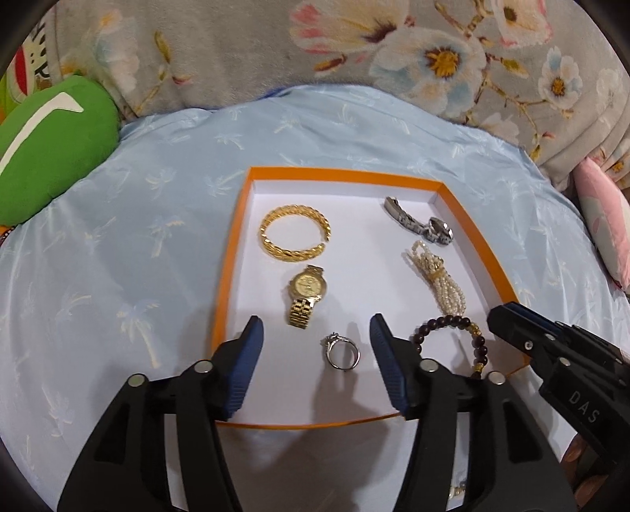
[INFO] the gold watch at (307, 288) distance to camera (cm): 15.0
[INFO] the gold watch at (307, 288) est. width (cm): 1.9
